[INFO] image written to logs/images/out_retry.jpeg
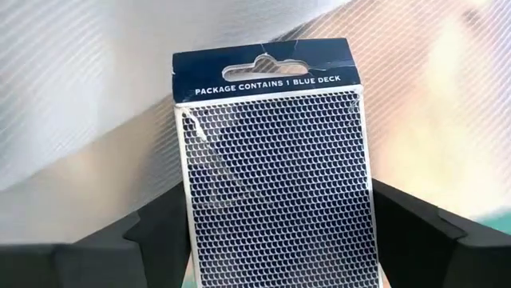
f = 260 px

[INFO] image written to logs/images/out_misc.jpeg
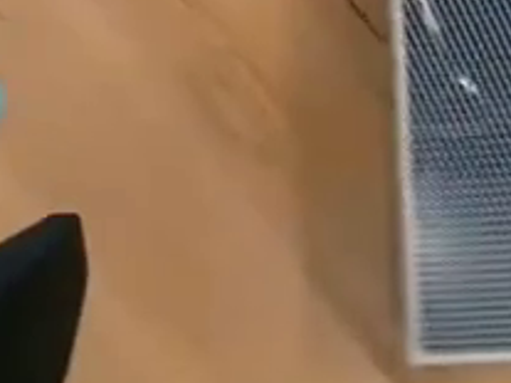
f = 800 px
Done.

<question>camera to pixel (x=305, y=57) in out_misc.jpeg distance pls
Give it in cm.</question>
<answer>19.3 centimetres from the camera.</answer>
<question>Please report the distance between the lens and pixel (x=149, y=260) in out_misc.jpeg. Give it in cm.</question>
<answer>20.8 centimetres, roughly.</answer>
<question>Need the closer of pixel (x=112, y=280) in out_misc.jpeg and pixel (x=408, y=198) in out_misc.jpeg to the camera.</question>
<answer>That's pixel (x=408, y=198) in out_misc.jpeg.</answer>
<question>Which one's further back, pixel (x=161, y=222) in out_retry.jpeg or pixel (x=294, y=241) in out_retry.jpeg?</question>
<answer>Pixel (x=294, y=241) in out_retry.jpeg is farther.</answer>
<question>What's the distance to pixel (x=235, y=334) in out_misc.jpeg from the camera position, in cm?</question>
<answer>Around 21.0 centimetres.</answer>
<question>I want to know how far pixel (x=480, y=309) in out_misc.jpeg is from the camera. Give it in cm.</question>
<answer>Pixel (x=480, y=309) in out_misc.jpeg sits about 18.3 centimetres away.</answer>
